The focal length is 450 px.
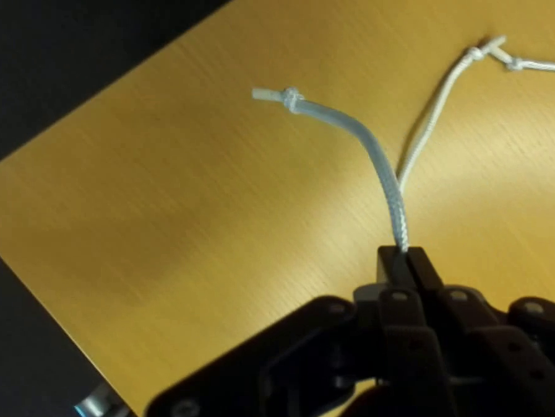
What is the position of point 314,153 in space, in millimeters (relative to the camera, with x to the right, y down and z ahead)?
(28, -42, 346)

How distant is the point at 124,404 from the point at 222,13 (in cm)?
30.9

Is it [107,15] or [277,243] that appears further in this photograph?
[107,15]

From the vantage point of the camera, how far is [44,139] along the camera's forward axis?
34.1 centimetres

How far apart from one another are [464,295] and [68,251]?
12.13 inches

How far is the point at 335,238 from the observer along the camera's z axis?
1.161 ft

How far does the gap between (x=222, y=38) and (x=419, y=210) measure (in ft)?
0.65

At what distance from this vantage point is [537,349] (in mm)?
91

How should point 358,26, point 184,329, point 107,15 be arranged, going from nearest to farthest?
1. point 358,26
2. point 184,329
3. point 107,15

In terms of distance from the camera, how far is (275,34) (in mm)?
334

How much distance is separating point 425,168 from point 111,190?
238 millimetres

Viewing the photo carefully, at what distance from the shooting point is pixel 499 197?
35.1cm

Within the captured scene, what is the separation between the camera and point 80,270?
0.35 meters

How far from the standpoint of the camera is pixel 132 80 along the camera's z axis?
337 millimetres

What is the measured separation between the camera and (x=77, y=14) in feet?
3.93

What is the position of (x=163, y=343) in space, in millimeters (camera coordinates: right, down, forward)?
(-88, 105, 362)

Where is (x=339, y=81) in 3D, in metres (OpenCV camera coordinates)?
(0.047, -0.095, 0.339)

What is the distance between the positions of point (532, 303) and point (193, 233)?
272 millimetres

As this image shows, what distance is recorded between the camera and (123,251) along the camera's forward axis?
0.35 metres

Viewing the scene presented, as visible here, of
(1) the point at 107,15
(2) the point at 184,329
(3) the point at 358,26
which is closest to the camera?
(3) the point at 358,26

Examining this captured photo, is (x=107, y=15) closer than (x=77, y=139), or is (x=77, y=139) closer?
(x=77, y=139)

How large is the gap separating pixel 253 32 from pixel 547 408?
31.3 cm

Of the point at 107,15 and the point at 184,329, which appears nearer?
the point at 184,329
